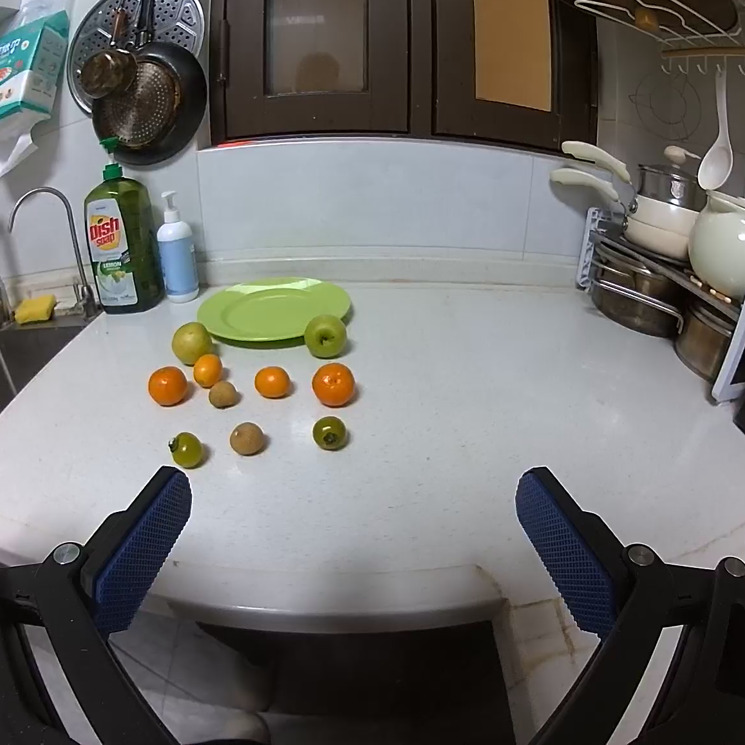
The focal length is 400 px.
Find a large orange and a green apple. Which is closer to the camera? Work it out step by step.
Large orange: pixel (331, 383), depth: about 37.0 cm
Green apple: pixel (324, 333), depth: about 44.6 cm
Compare the depths: 37.0 < 44.6
Answer: large orange
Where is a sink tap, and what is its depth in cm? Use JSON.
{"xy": [84, 293], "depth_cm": 59.6}
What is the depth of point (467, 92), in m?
0.59
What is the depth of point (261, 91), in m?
0.59
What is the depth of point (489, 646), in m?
0.20
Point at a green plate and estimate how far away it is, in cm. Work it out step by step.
Position in the image: (274, 307)
Edge pixels: (197, 315), (350, 302)
Size in pixels = sqrt((350 - 197)^2 + (315 - 302)^2) = 154 px
True size: about 22.2 cm
Distance from the camera = focal length * true size / size in pixels = 400 * 22.2 / 154 = 57.7 cm
